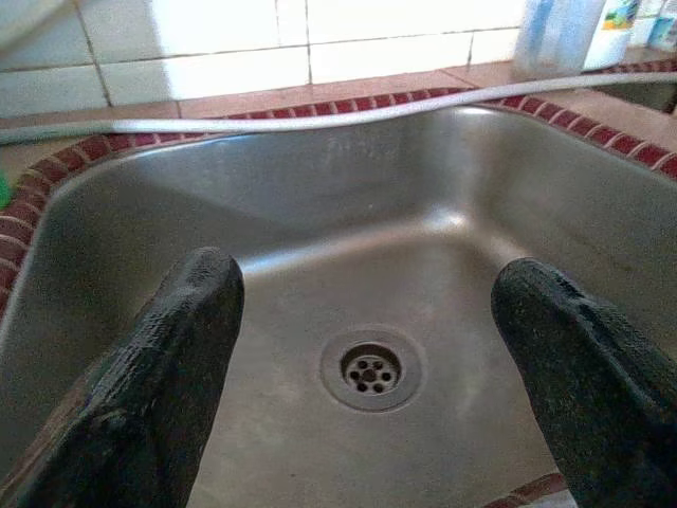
The camera sees pixel 275,266 at a depth of 0.412 meters.
The camera sees pixel 574,381 at a depth of 0.072 meters.
The camera sees pixel 60,234 at a depth of 0.257 meters.
The camera sees pixel 211,383 at a depth of 0.080 meters.
The camera sees pixel 595,482 at a depth of 0.068 meters.
The camera sees pixel 115,291 at a depth of 0.316 meters.
The camera sees pixel 23,320 at a depth of 0.187 meters.
